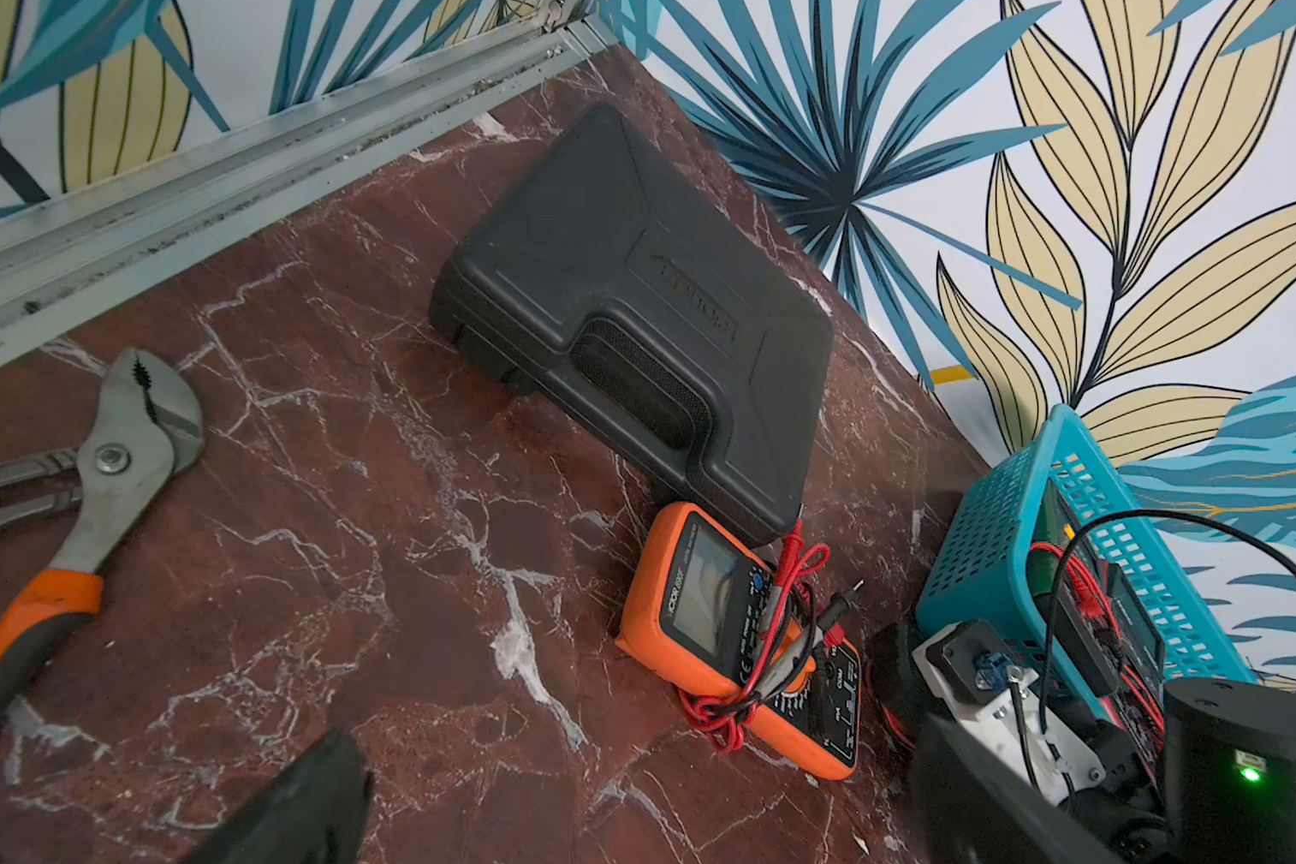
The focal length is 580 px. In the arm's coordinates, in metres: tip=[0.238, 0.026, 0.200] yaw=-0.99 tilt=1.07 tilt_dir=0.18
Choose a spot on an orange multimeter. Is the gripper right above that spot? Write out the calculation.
Orange multimeter: at (717, 616)
Where the gripper would land: (371, 745)
Offset right in the picture ≈ 0.150 m
Offset up in the picture ≈ 0.055 m
Picture right, in the arm's axes = (cos(yaw), sin(yaw)) = (cos(-0.99), sin(-0.99)) = (0.549, -0.836)
Picture up, in the arm's axes = (-sin(yaw), cos(yaw)) = (0.836, 0.549)
Move = offset right × picture right + offset up × picture up = 0.150 × (0.549, -0.836) + 0.055 × (0.836, 0.549) = (0.128, -0.095) m
Goal = tip + move = (0.238, 0.026) + (0.128, -0.095) = (0.366, -0.069) m
Length of the move = √(0.128² + (-0.095)²) = 0.159 m
Lined up (within 0.02 m)? 0.159 ≥ 0.02, so no
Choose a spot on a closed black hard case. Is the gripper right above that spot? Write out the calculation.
Closed black hard case: at (623, 295)
Where the gripper would land: (371, 745)
Offset right in the picture ≈ 0.076 m
Offset up in the picture ≈ 0.206 m
Picture right, in the arm's axes = (cos(yaw), sin(yaw)) = (cos(-0.99), sin(-0.99)) = (0.549, -0.836)
Picture up, in the arm's axes = (-sin(yaw), cos(yaw)) = (0.836, 0.549)
Move = offset right × picture right + offset up × picture up = 0.076 × (0.549, -0.836) + 0.206 × (0.836, 0.549) = (0.214, 0.050) m
Goal = tip + move = (0.238, 0.026) + (0.214, 0.050) = (0.452, 0.076) m
Length of the move = √(0.214² + 0.050²) = 0.220 m
Lined up (within 0.02 m)? 0.220 ≥ 0.02, so no
